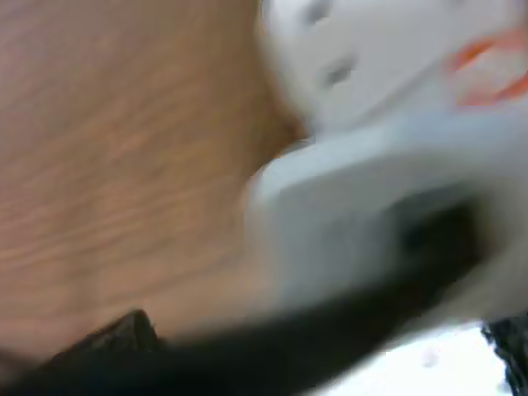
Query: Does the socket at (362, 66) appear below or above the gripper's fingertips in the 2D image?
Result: Above.
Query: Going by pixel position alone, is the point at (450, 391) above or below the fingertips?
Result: Below.
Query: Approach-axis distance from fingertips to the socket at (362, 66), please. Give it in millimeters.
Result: 36 mm.
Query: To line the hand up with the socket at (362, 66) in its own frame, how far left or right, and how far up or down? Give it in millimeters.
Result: 14 mm to the right, 62 mm up.
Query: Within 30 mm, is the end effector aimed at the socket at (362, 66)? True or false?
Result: False.
